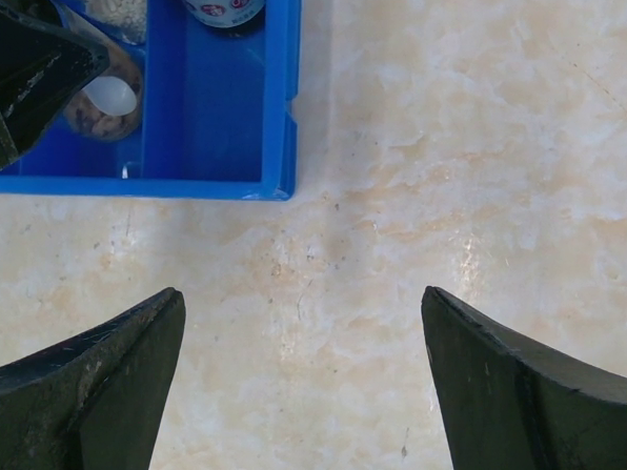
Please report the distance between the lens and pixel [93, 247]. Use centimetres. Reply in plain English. The range from the camera to pixel [93, 247] is 35.3 cm.
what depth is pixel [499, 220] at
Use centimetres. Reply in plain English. The camera is separated from pixel [499, 220] by 31.5 cm.
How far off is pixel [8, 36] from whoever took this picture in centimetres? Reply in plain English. In camera coordinates, pixel [8, 36] has a depth of 19.1 cm.
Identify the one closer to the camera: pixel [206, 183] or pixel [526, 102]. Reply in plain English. Of pixel [206, 183] and pixel [526, 102], the camera is closer to pixel [206, 183].
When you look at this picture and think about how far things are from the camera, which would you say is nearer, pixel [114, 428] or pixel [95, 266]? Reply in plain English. Measured from the camera, the closer of pixel [114, 428] and pixel [95, 266] is pixel [114, 428].
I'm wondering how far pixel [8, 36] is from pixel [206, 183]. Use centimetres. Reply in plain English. Between pixel [206, 183] and pixel [8, 36], the distance is 10.8 cm.
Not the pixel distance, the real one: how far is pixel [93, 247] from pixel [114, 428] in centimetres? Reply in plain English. The 3D distance between pixel [93, 247] and pixel [114, 428] comes to 29.0 cm.
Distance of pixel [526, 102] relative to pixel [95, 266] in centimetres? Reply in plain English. As the crow flies, pixel [95, 266] to pixel [526, 102] is 34.0 cm.
